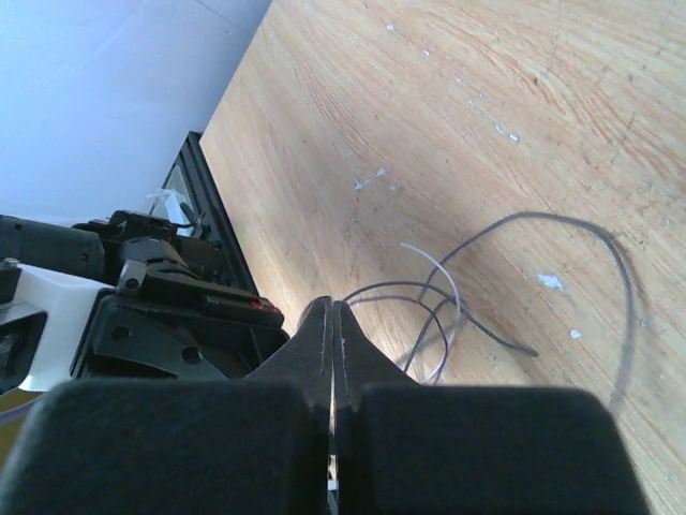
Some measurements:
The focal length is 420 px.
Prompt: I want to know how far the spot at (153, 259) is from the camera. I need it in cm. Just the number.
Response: 26.5

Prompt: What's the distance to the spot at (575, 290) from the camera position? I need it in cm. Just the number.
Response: 25.0

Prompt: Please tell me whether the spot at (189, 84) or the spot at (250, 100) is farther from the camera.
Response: spot at (189, 84)

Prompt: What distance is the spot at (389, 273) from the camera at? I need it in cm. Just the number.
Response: 35.7

